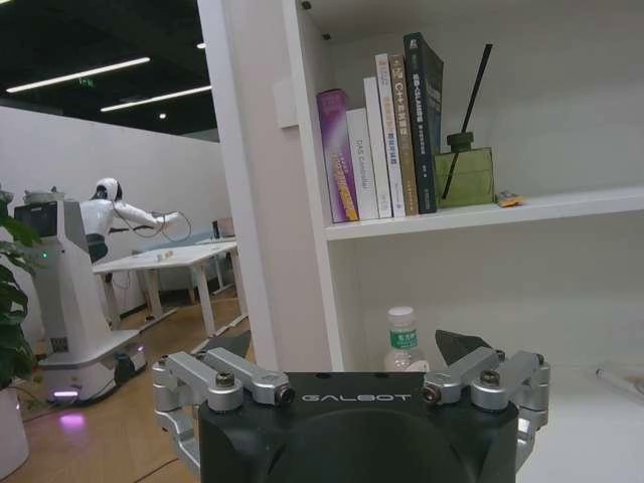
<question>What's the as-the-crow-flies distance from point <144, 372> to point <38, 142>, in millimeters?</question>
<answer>About 2455 millimeters, straight-line.</answer>
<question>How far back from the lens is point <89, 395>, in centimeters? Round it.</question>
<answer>It's roughly 244 centimeters from the lens.</answer>
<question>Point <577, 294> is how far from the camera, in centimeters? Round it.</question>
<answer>The camera is 75 centimeters from point <577, 294>.</answer>
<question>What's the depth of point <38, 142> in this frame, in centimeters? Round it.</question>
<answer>It's 365 centimeters away.</answer>
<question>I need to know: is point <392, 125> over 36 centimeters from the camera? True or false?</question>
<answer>true</answer>
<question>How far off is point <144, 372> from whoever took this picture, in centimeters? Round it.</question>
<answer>284 centimeters.</answer>
